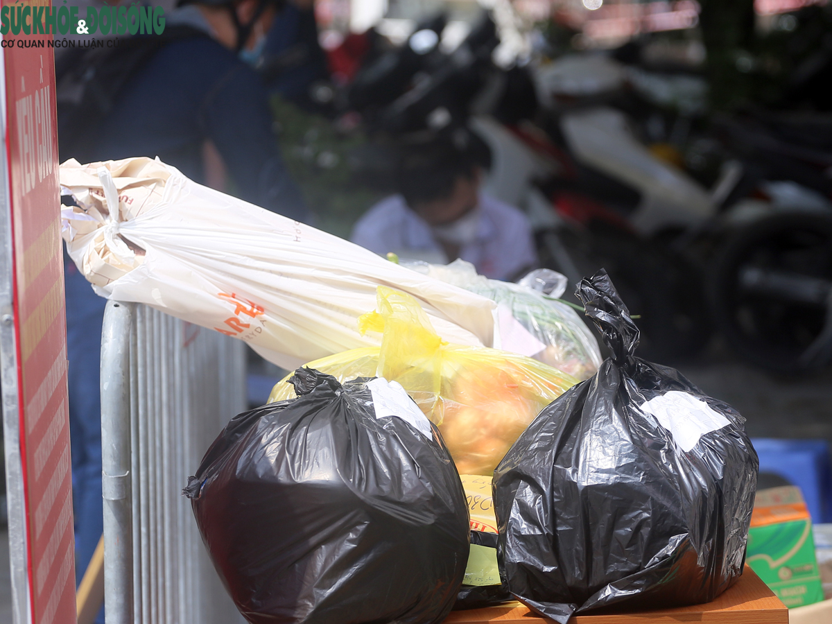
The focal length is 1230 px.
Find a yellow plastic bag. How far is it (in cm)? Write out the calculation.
Pixel: (448, 381)
Opposite edges: (313, 361), (533, 419)
Size in the image = sqrt((533 - 313)^2 + (419 - 361)^2) = 228 px
True size ≈ 26.9 cm
Distance from the camera = focal length * true size / size in the image = 1230 * 26.9 / 228 = 145.1 cm
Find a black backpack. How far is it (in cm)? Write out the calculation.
Pixel: (100, 83)
Opposite edges: (58, 126), (178, 25)
Size in the image = sqrt((178 - 58)^2 + (126 - 25)^2) = 157 px
True size ≈ 26.6 cm
Distance from the camera = focal length * true size / size in the image = 1230 * 26.6 / 157 = 208.4 cm
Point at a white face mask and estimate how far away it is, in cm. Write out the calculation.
Pixel: (459, 229)
Opposite edges: (435, 238), (478, 221)
Size in the image = sqrt((478 - 435)^2 + (238 - 221)^2) = 46 px
True size ≈ 12.5 cm
Distance from the camera = focal length * true size / size in the image = 1230 * 12.5 / 46 = 334.2 cm
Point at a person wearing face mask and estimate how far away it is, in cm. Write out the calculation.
Pixel: (446, 217)
Opposite edges: (387, 197), (533, 247)
Size in the image = sqrt((533 - 387)^2 + (247 - 197)^2) = 154 px
True size ≈ 41.8 cm
Distance from the camera = focal length * true size / size in the image = 1230 * 41.8 / 154 = 333.9 cm
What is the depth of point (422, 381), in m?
1.44
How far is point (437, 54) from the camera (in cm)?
364.1
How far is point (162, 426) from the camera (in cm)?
149.4
